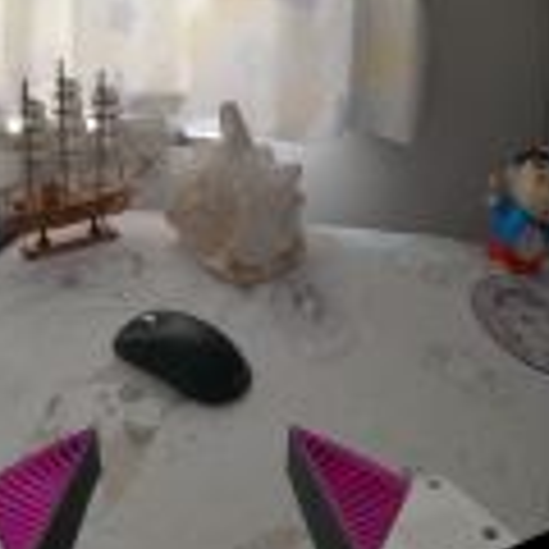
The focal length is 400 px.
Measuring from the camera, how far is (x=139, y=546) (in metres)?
0.192

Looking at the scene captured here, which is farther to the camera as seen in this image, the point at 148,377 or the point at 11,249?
the point at 11,249

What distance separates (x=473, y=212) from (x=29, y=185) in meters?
0.964

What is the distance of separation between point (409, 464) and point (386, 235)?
437 mm

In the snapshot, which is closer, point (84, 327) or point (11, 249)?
point (84, 327)

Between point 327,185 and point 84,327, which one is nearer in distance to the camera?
point 84,327

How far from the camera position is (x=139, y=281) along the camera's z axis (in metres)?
0.432

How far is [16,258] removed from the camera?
1.378 feet

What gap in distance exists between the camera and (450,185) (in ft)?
2.905

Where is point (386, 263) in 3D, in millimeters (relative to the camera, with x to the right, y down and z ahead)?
(167, -17, 575)

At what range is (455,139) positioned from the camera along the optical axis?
2.714ft

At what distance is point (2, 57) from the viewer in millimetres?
584

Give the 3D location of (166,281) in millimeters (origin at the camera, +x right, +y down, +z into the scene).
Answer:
(-121, 7, 442)

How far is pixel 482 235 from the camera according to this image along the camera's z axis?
96.7 centimetres

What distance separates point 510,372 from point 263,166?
38.0cm

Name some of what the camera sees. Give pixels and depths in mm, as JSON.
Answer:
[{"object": "black mouse", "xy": [185, 354], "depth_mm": 311}, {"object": "model ship", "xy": [75, 157], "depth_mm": 409}]

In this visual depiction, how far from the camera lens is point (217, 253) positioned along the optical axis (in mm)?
471

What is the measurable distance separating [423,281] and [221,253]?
28.9 centimetres
